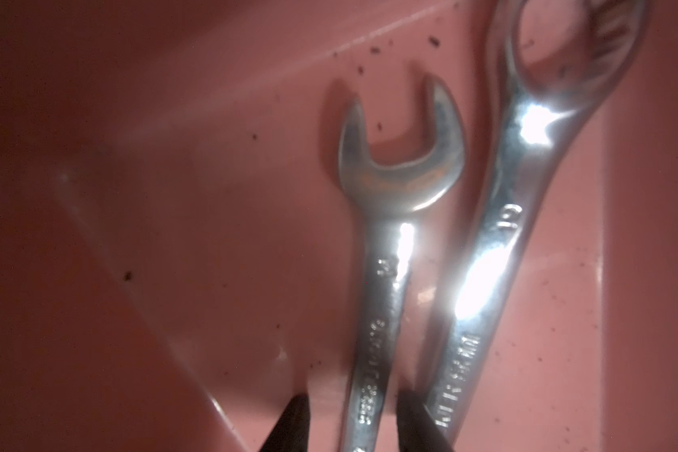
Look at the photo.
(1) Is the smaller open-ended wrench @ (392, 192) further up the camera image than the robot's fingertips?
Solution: Yep.
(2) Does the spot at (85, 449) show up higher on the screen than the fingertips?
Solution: Nope.
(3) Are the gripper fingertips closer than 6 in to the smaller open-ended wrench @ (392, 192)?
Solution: Yep.
